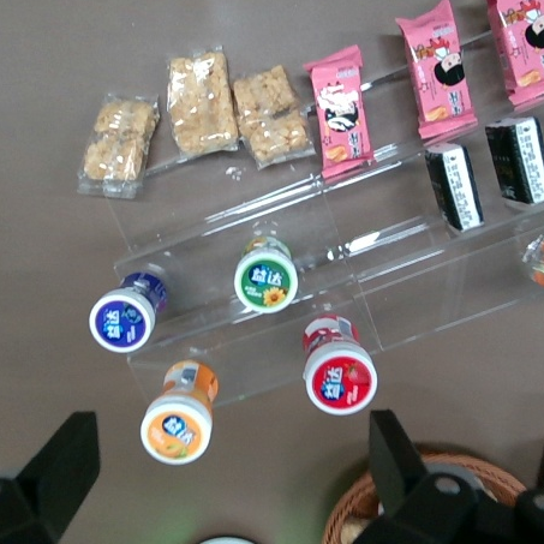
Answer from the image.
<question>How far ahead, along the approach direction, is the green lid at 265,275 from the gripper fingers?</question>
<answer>25 centimeters</answer>
